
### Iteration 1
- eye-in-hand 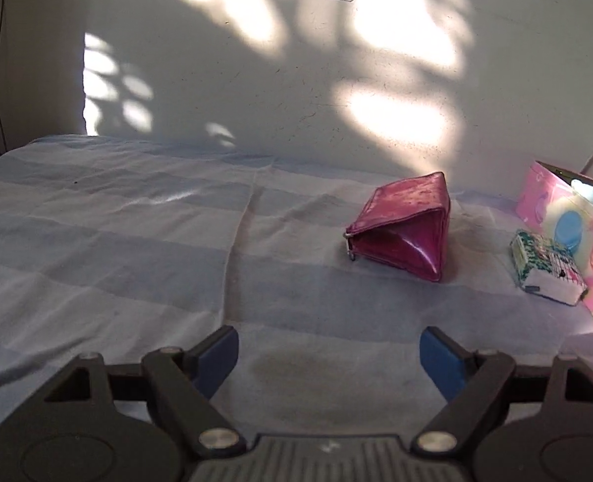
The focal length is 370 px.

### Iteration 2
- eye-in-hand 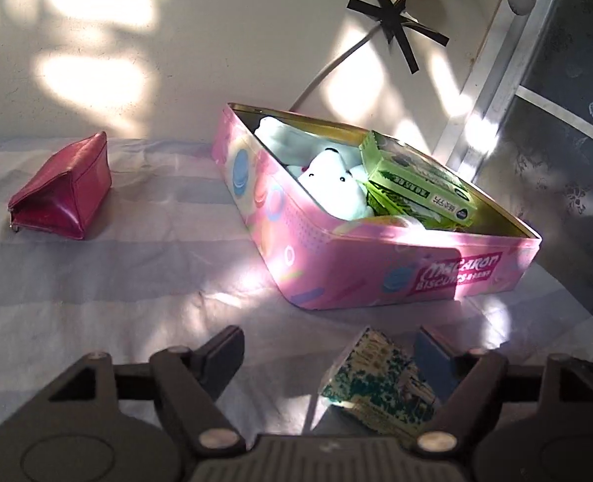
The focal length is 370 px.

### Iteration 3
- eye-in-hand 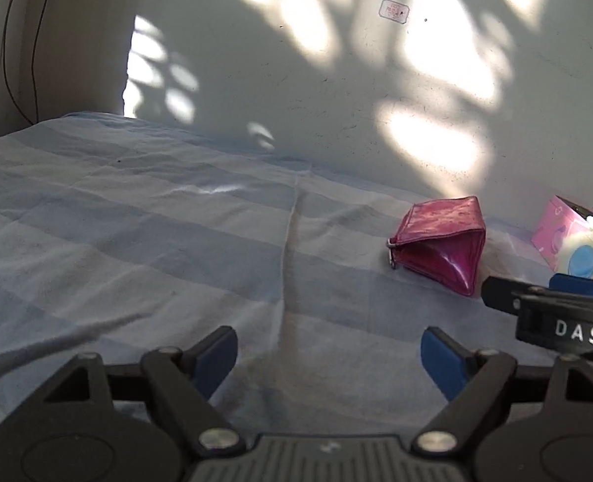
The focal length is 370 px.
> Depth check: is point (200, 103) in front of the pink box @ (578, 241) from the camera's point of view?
No
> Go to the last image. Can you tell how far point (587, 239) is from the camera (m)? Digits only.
0.285
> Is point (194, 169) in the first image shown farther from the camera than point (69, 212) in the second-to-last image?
Yes
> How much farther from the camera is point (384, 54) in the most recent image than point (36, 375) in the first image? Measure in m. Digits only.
0.256
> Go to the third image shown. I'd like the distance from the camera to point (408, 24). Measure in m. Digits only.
0.368
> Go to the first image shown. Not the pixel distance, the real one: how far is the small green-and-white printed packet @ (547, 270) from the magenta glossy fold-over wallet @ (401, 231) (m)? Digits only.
0.116
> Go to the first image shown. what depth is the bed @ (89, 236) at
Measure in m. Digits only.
0.238
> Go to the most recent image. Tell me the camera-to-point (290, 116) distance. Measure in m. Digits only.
0.446
